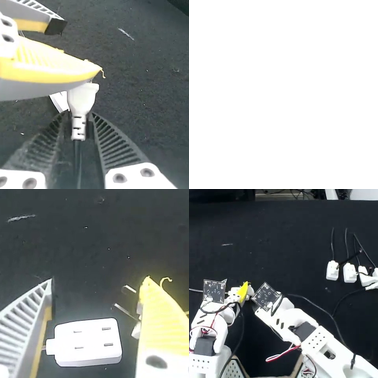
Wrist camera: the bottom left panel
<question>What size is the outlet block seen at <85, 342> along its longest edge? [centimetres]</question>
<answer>Around 5.6 centimetres, longest side.</answer>
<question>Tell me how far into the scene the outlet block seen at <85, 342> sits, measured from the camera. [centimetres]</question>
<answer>Somewhere near 18.4 centimetres.</answer>
